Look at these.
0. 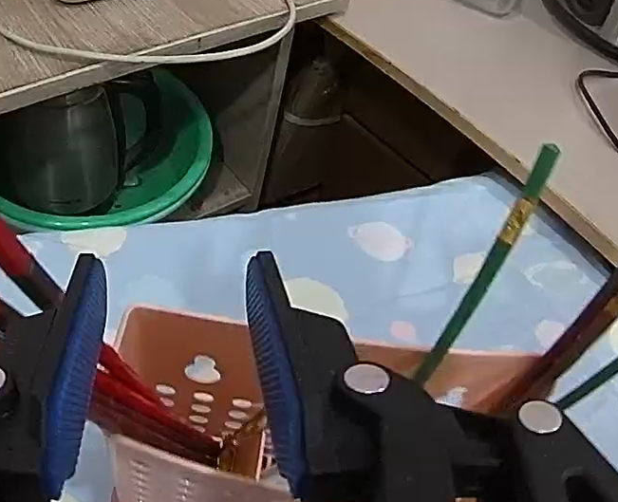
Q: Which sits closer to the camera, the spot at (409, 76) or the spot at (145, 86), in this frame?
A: spot at (409, 76)
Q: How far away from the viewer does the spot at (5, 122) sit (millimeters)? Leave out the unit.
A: 614
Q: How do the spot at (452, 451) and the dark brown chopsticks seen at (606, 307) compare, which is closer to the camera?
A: spot at (452, 451)
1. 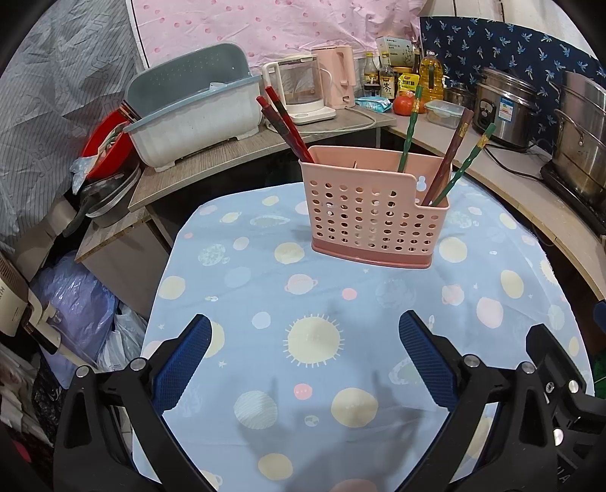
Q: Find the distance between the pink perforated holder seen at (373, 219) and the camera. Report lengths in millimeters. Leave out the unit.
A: 279
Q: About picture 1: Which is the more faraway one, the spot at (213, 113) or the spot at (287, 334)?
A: spot at (213, 113)
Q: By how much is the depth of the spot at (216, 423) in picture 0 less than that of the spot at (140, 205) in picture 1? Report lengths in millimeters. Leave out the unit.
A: 190
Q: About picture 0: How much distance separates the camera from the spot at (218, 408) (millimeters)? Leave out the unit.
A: 274
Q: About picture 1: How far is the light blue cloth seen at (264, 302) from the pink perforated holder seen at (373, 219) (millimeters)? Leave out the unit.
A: 177
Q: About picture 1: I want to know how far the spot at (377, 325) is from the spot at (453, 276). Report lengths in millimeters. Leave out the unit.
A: 139
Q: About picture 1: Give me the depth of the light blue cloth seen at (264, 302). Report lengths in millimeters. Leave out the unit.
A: 301
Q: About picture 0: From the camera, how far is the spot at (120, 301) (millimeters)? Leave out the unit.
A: 381
